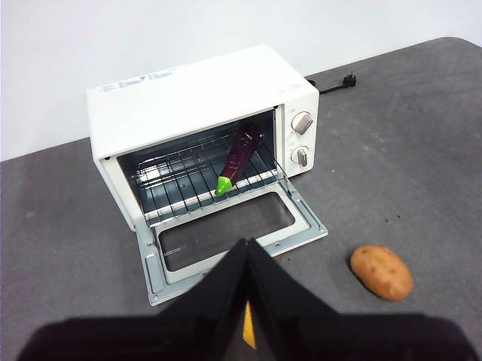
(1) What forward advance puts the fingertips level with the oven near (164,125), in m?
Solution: The forward distance from the fingertips along the tool axis to the oven near (164,125) is 0.406 metres.
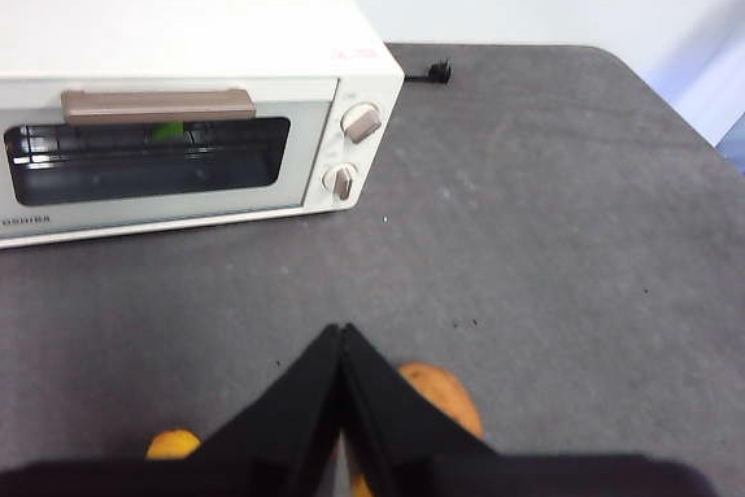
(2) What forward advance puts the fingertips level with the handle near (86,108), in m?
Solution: The forward distance from the fingertips along the tool axis to the handle near (86,108) is 0.300 metres.
